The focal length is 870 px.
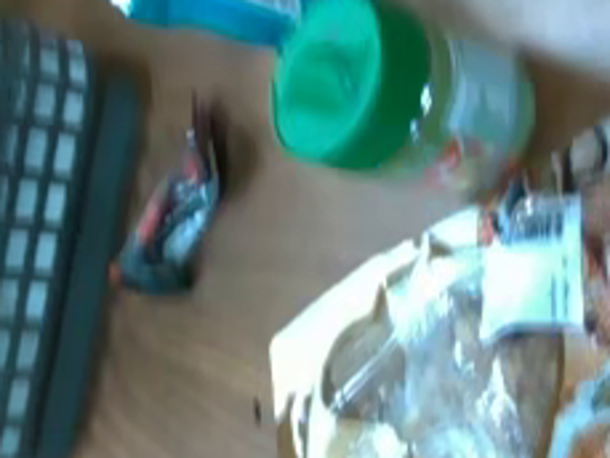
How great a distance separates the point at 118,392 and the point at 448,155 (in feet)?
1.209

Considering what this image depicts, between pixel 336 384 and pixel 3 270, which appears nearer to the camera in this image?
pixel 336 384

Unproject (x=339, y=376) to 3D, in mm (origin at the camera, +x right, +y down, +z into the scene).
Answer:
(14, 62, 373)

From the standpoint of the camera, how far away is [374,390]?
1.183 feet

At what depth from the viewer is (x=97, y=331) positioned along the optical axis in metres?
0.649

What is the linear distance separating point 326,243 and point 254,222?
6.9 cm

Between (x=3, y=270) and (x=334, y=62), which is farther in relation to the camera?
(x=3, y=270)

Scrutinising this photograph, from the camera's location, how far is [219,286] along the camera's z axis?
1.696 feet

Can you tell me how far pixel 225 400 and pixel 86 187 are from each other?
0.705 ft

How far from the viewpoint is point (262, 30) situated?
0.406 metres

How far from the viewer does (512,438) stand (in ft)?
0.929

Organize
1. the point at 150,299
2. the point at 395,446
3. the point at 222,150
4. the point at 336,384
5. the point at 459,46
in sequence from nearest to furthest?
the point at 459,46 → the point at 395,446 → the point at 336,384 → the point at 222,150 → the point at 150,299

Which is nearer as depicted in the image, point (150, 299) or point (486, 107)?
point (486, 107)

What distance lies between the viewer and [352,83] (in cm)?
30.2

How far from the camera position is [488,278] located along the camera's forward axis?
322 mm

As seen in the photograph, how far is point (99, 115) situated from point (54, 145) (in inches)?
1.66

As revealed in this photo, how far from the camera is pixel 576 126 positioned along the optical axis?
32.7 centimetres

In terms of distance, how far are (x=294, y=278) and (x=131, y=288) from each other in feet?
0.475

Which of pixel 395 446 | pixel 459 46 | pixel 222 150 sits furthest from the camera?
pixel 222 150

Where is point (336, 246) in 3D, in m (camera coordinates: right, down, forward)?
(0.015, 0.008, 0.432)

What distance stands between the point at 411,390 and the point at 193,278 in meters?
0.228

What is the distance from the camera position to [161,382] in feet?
1.835

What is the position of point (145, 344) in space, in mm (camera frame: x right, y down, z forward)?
(-109, 78, 584)
